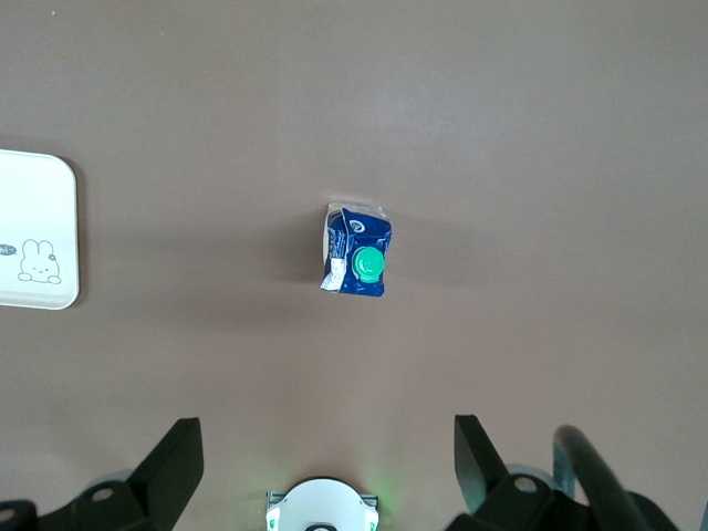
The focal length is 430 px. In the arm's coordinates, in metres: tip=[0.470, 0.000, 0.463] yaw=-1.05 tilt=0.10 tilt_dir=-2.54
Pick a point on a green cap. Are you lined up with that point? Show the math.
Green cap: pixel (367, 262)
Where the gripper would land: (340, 268)
Gap right in the image ≈ 0.026 m
Gap up in the image ≈ 0.006 m
Image right, in the arm's axes = (cos(yaw), sin(yaw)) = (cos(-1.05), sin(-1.05)) = (0.498, -0.867)
Image up, in the arm's axes = (-sin(yaw), cos(yaw)) = (0.867, 0.498)
Move = gap right × image right + gap up × image up = 0.026 × (0.498, -0.867) + 0.006 × (0.867, 0.498) = (0.018, -0.020) m
Goal = tip + move = (0.470, 0.000) + (0.018, -0.020) = (0.488, -0.020) m
Distance to move = √(0.018² + (-0.020)²) = 0.027 m
Lined up (within 0.02 m)? 0.027 ≥ 0.02, so no
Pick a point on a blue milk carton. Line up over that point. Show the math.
Blue milk carton: pixel (357, 229)
Where the gripper would land: (340, 268)
Gap right in the image ≈ 0.017 m
Gap up in the image ≈ 0.036 m
Image right, in the arm's axes = (cos(yaw), sin(yaw)) = (cos(-1.05), sin(-1.05)) = (0.498, -0.867)
Image up, in the arm's axes = (-sin(yaw), cos(yaw)) = (0.867, 0.498)
Move = gap right × image right + gap up × image up = 0.017 × (0.498, -0.867) + 0.036 × (0.867, 0.498) = (0.040, 0.003) m
Goal = tip + move = (0.470, 0.000) + (0.040, 0.003) = (0.510, 0.003) m
Distance to move = √(0.040² + 0.003²) = 0.040 m
Already lined up (within 0.02 m)? 0.040 ≥ 0.02, so no
